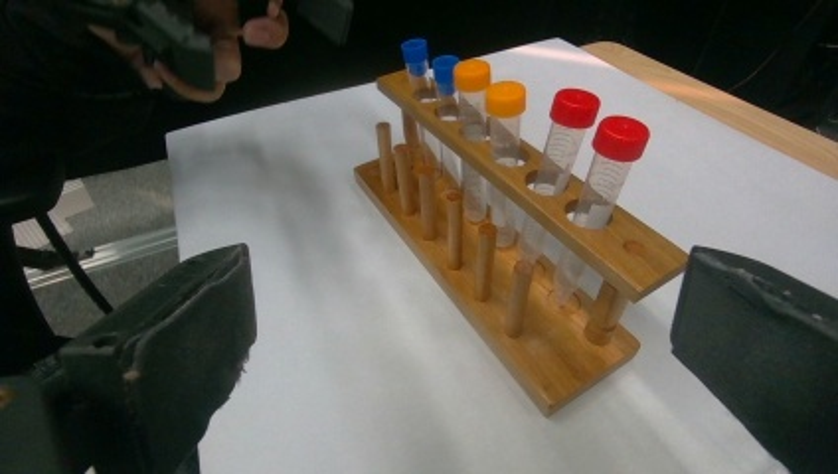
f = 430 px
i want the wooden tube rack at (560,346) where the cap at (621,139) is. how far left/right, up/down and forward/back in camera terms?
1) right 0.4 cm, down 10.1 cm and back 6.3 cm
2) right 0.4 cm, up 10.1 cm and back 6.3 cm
2
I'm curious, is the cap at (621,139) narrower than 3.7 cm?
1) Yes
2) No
1
